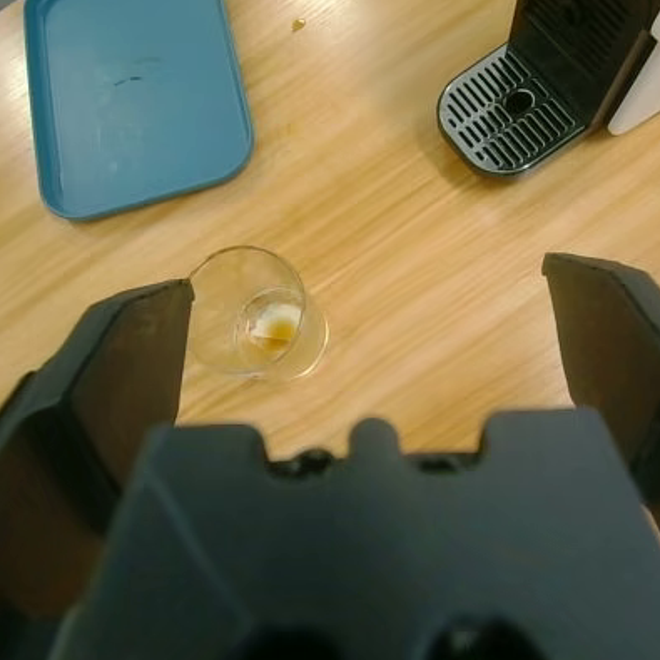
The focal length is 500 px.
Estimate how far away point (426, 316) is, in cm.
33.6
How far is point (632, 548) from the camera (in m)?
0.045
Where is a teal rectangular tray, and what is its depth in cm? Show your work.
Location: (132, 72)
Endpoints: (29, 99), (234, 50)
Size in pixels = sqrt((234 - 29)^2 + (99 - 50)^2) = 211 px
Real size ≈ 17.1 cm
Depth = focal length * real size / size in pixels = 500 * 17.1 / 211 = 40.5 cm
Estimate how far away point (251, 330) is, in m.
0.348
